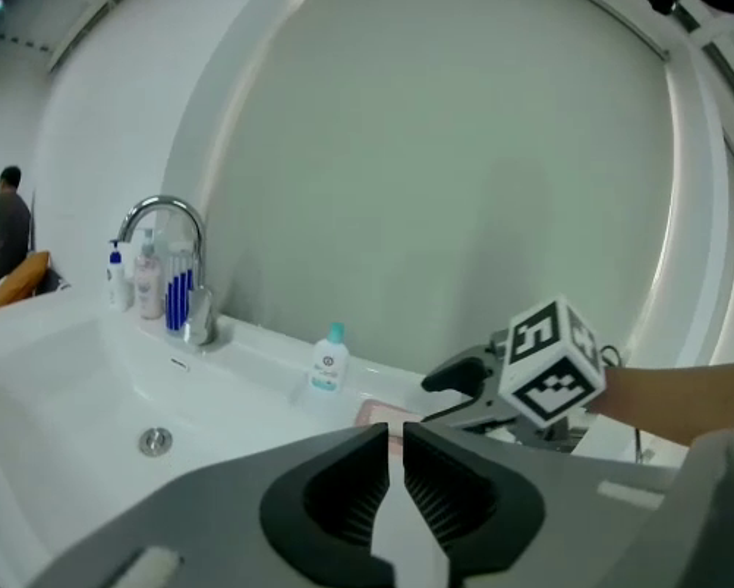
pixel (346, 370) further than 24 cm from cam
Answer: yes
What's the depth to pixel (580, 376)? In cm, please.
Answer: about 11.3 cm
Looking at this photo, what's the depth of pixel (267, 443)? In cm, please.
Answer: about 24.5 cm
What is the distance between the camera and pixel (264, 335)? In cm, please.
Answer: about 41.6 cm
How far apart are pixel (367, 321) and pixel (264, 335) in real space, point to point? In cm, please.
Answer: about 25.9 cm
